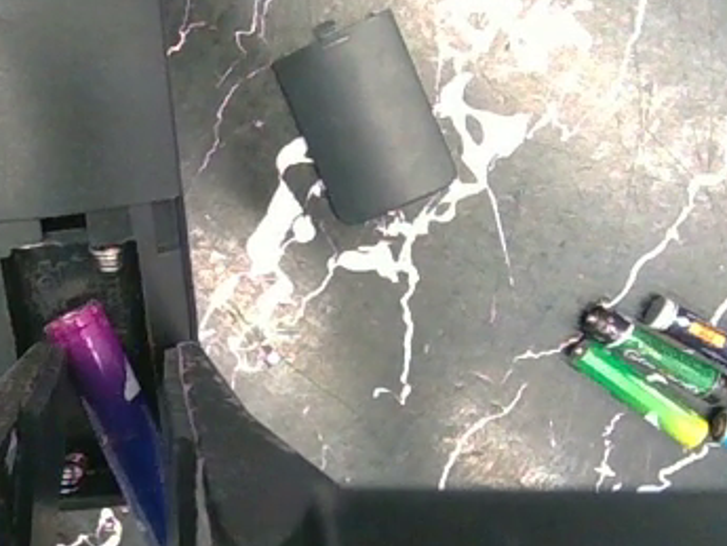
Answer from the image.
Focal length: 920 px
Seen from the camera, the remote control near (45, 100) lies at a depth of 4.9 in.
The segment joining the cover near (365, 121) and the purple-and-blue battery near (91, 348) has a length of 6.3 in.
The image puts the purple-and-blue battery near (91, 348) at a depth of 5.4 in.
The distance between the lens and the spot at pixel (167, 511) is 5.4 in.
